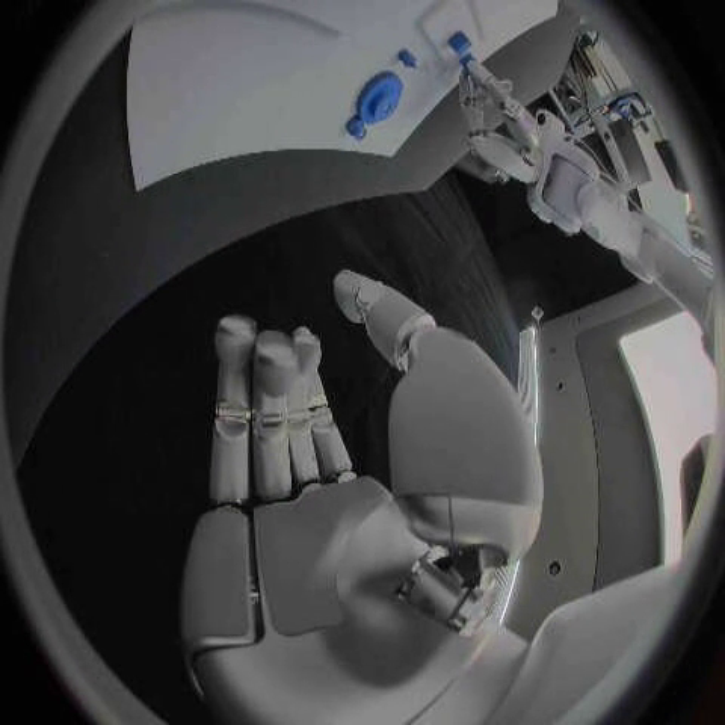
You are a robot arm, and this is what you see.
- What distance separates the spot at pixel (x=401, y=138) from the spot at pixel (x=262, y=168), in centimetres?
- Around 25.2 cm, point to point.
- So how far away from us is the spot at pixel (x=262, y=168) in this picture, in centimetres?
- The camera is 17.5 cm from the spot at pixel (x=262, y=168).
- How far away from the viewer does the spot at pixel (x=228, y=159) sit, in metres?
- 0.133 m from the camera.
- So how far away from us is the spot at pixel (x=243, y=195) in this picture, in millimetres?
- The spot at pixel (x=243, y=195) sits about 190 mm away.
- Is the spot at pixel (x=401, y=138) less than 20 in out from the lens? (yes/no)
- Yes.
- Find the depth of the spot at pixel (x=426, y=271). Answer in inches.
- The depth is 47.1 in.
